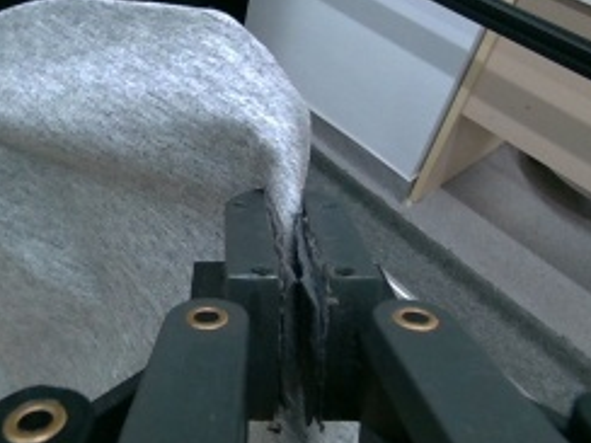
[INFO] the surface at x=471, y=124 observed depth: 1491 millimetres
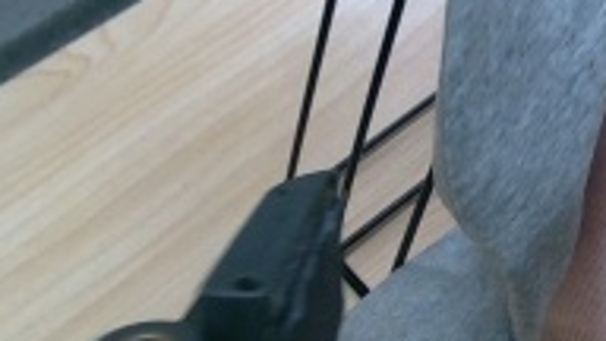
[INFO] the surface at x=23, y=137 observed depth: 339 millimetres
